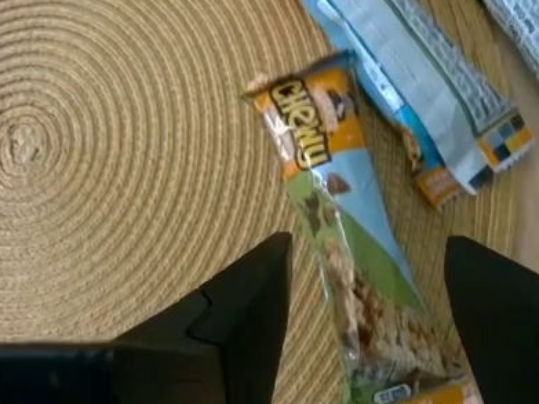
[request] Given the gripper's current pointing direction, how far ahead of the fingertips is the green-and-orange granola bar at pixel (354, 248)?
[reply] 2.8cm.
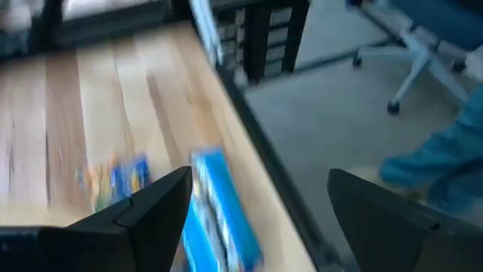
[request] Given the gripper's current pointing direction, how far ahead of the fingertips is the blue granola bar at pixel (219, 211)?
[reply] 9.8cm.
